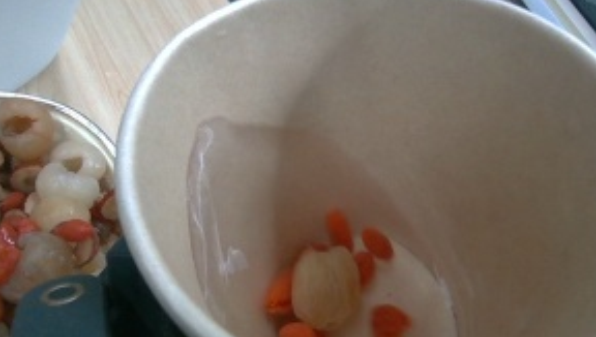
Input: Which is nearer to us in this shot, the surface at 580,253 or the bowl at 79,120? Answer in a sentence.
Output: Comparing how far the surface at 580,253 and the bowl at 79,120 are from the camera, the nearer is the surface at 580,253.
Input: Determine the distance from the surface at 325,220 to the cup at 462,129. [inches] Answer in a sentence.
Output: A straight line from the surface at 325,220 to the cup at 462,129 would be 2 inches long.
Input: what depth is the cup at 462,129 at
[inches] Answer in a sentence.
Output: The cup at 462,129 lies at roughly 4 inches from the camera.
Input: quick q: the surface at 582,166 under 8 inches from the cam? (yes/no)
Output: yes
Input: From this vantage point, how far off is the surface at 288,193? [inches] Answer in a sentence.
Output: From the lens, the surface at 288,193 is about 5 inches away.
